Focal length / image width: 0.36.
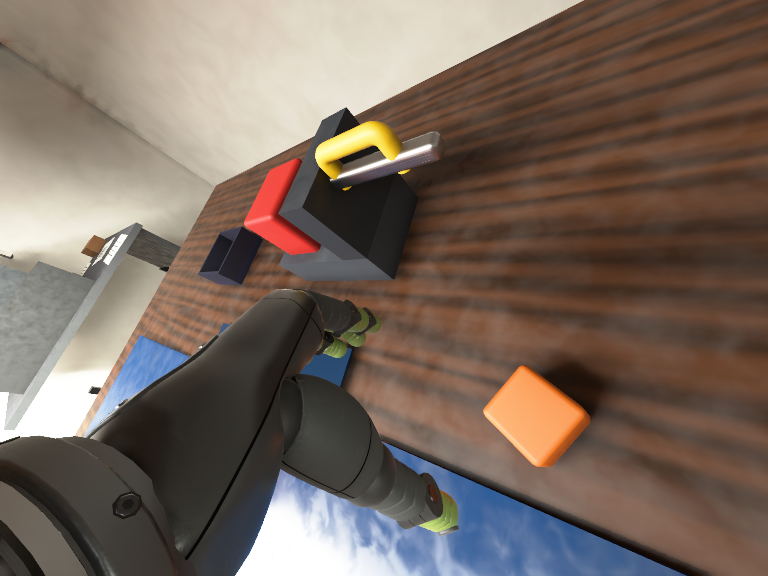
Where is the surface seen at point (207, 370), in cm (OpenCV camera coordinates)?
(-4.7, 2.2, 8.0)

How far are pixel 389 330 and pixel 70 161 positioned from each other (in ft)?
15.97

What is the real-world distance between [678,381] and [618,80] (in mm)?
384

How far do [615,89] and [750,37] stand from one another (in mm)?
115

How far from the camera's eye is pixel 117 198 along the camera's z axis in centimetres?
373.1

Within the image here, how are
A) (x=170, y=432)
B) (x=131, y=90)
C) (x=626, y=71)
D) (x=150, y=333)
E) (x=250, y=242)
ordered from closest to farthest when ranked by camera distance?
(x=170, y=432) < (x=626, y=71) < (x=250, y=242) < (x=150, y=333) < (x=131, y=90)

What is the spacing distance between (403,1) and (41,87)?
4.09 metres

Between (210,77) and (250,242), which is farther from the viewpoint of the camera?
(210,77)

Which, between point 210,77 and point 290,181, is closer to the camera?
point 290,181

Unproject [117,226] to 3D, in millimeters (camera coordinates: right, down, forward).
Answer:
(-3287, -758, 3734)

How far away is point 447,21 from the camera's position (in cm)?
181.4

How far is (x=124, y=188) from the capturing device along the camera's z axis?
12.405ft

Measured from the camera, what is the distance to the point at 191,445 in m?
0.06

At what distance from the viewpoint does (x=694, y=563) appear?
202 millimetres

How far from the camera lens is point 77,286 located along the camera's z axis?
7.763 ft

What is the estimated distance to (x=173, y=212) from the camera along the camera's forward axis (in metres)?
4.18

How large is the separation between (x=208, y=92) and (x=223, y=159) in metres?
1.06

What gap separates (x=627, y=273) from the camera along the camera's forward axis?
296mm

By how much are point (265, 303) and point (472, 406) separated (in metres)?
0.28

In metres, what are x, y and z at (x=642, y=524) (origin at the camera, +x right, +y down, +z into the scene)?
(0.190, 0.174, 0.223)

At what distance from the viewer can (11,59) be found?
10.142 feet

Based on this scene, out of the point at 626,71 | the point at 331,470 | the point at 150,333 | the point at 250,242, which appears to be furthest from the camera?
the point at 150,333

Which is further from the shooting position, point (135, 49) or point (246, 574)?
point (135, 49)
